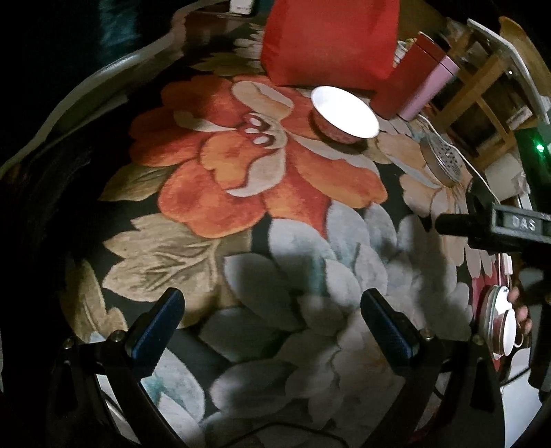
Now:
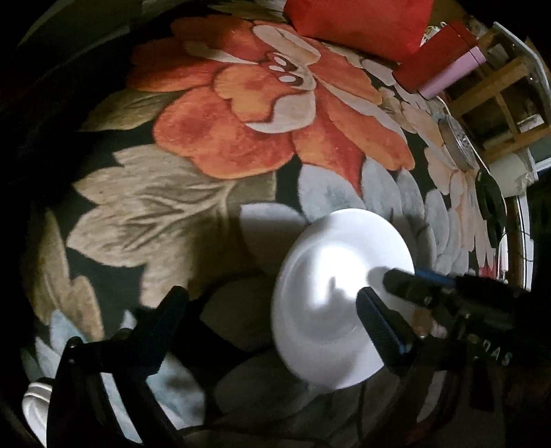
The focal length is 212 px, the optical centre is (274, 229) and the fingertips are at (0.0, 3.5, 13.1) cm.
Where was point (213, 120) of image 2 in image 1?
[201, 190]
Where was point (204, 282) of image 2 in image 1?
[201, 312]
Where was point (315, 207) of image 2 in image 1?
[283, 253]
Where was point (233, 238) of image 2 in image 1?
[220, 281]
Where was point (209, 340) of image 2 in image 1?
[206, 353]
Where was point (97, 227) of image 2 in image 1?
[125, 274]
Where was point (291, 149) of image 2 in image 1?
[263, 208]
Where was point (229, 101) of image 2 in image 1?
[212, 171]
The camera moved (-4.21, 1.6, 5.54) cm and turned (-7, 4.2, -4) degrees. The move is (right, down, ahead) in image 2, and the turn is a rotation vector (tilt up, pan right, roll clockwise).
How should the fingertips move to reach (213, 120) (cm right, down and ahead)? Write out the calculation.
Match in image 1: (201, 190)
Lens distortion: too large to triangulate
Depth by eye ≈ 15.8 cm
Right of the camera ≈ -5.2 cm
Down from the camera ≈ -9.2 cm
Offset = (right, down, depth) − fingertips = (-5.2, -9.2, 15.8) − (0.0, 3.5, 13.1) = (-5.2, -12.7, 2.7) cm
Between the fingers? no
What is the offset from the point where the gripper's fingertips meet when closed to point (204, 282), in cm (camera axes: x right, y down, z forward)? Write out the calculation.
Match in image 1: (201, 312)
Lens distortion: too large to triangulate
Depth by eye ≈ 13.5 cm
Right of the camera ≈ -4.7 cm
Down from the camera ≈ 3.5 cm
Offset = (right, down, depth) − fingertips = (-4.7, 3.5, 13.5) − (0.0, 3.5, 13.1) = (-4.7, 0.0, 0.4) cm
Between the fingers? maybe
